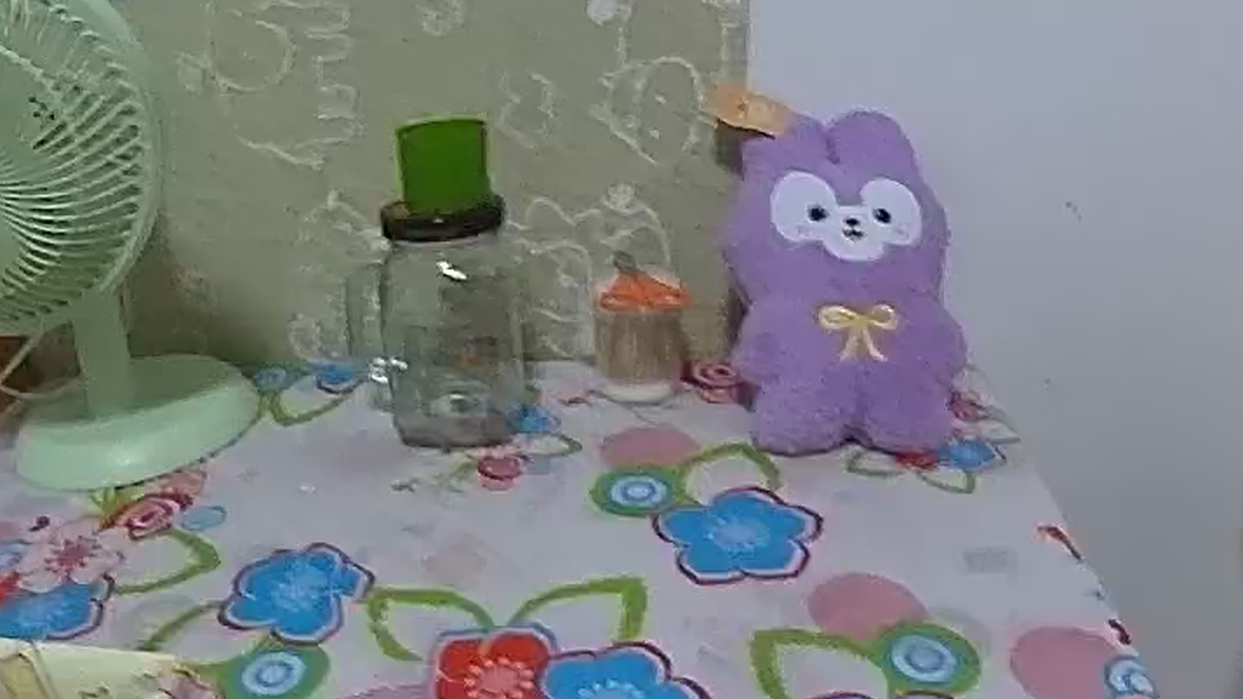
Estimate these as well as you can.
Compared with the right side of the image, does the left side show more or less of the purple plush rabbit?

less

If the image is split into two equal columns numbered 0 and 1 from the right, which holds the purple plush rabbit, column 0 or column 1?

column 0

